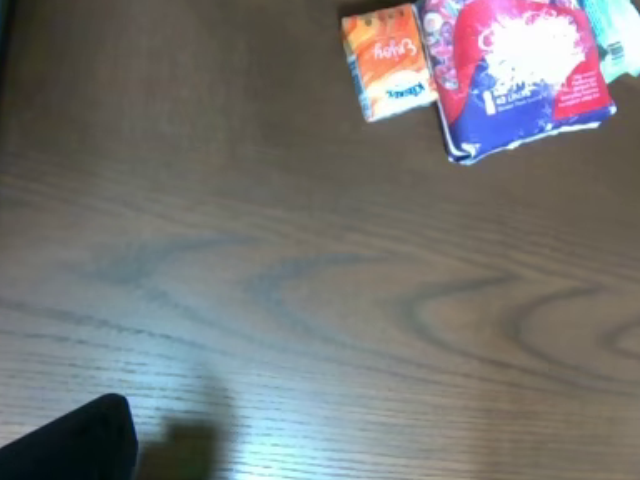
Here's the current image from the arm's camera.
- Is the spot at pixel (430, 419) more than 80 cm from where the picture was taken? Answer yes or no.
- no
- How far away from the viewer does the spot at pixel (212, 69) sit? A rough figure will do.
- About 40 cm.
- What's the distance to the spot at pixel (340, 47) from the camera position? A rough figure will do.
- I'd estimate 41 cm.
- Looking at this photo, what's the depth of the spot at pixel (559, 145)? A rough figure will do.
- Around 44 cm.
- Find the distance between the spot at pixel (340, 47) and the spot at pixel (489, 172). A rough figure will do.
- Roughly 15 cm in a straight line.
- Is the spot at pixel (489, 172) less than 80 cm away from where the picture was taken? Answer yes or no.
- yes
